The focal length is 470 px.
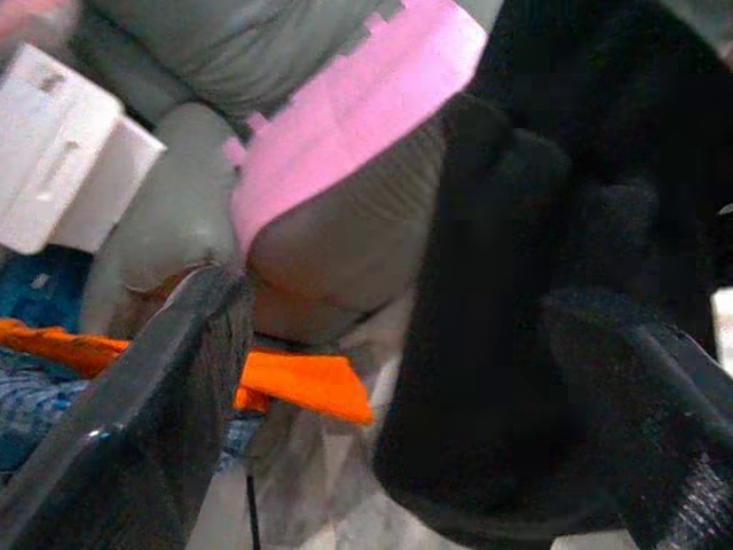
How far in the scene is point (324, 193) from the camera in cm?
73.7

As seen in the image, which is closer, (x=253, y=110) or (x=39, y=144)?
(x=39, y=144)

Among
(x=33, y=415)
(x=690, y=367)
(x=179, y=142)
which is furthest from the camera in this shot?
(x=179, y=142)

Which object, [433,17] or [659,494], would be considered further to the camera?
[433,17]

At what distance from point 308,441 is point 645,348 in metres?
1.071

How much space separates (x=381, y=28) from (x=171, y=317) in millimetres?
951

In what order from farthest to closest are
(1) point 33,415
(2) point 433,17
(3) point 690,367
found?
(2) point 433,17 → (1) point 33,415 → (3) point 690,367

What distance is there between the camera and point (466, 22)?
0.714 metres

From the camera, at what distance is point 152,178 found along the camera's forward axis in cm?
93.8

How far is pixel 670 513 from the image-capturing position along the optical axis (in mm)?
66

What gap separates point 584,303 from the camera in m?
0.092

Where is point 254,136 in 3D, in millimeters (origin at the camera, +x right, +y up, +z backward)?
(-243, 286, -985)

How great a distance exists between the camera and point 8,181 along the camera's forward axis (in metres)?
0.842

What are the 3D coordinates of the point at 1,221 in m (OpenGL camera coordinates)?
(-0.671, 0.092, -0.845)

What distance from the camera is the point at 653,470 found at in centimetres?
6.9

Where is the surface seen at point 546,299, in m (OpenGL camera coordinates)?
(0.040, -0.006, -0.104)

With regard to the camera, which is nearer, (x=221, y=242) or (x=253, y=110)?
(x=221, y=242)

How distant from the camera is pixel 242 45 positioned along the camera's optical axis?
101.8 cm

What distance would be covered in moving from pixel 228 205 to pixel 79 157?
0.952ft

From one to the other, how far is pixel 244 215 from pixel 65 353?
358 millimetres

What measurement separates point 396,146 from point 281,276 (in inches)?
12.19

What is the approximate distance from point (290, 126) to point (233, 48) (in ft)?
0.897

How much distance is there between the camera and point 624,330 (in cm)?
7.6
